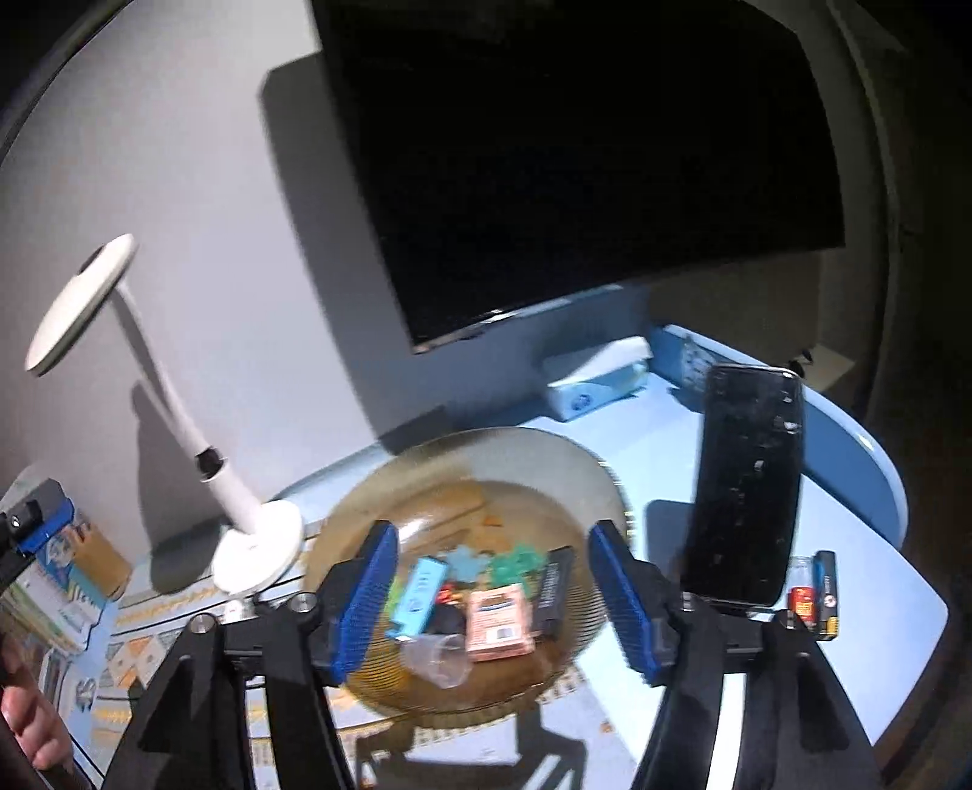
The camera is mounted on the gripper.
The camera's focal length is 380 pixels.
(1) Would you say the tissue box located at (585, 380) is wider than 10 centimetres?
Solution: nope
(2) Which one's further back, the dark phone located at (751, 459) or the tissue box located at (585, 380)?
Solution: Ranking the dark phone located at (751, 459) and the tissue box located at (585, 380) by depth, the farther comes out as the tissue box.
